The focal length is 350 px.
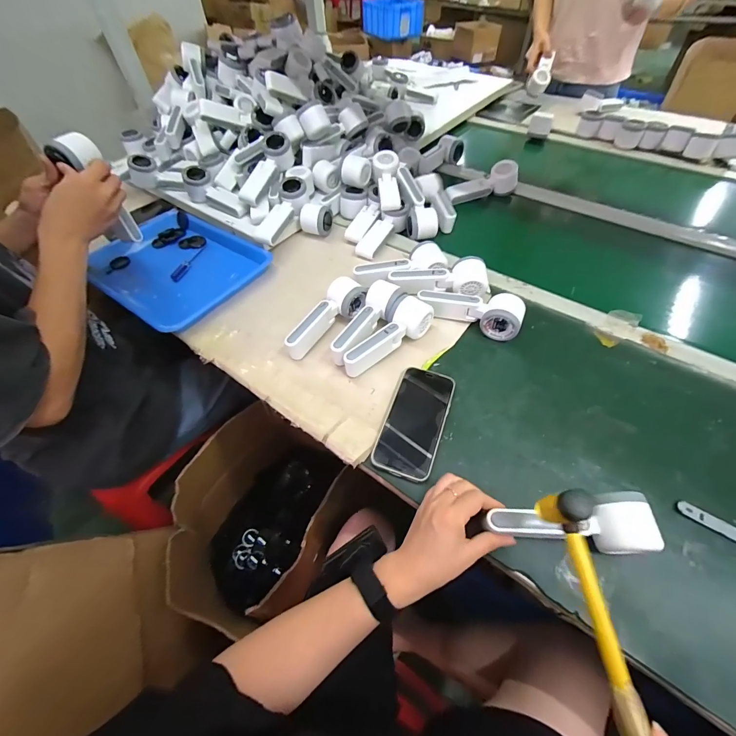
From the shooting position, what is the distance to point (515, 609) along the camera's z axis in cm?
58.5

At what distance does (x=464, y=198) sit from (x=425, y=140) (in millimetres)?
312

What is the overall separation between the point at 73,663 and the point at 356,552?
0.478m

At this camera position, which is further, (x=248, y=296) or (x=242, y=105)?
(x=242, y=105)

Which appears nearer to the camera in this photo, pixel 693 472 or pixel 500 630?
pixel 693 472

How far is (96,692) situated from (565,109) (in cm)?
187.6

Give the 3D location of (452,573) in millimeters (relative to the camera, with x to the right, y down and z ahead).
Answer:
(85, 207, 347)

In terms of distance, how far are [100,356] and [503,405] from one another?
0.667 meters

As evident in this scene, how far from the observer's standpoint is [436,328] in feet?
1.881

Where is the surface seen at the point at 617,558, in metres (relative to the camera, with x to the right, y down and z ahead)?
(0.265, 0.203, 0.367)

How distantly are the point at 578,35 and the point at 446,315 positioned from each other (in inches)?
53.12

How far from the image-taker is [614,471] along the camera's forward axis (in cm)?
42.8

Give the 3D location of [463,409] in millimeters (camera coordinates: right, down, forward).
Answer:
(134, 58, 485)

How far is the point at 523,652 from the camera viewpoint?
0.556 metres

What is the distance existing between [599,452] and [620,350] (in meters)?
0.187

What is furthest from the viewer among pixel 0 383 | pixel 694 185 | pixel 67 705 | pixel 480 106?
pixel 480 106

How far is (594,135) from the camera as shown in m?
1.014

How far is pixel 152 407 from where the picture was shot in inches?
26.03

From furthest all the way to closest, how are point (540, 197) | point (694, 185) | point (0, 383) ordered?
point (694, 185) > point (540, 197) > point (0, 383)

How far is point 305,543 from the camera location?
64.4cm

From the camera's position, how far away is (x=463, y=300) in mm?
566

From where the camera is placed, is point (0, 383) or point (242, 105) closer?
point (0, 383)

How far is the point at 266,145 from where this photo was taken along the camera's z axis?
29.37 inches
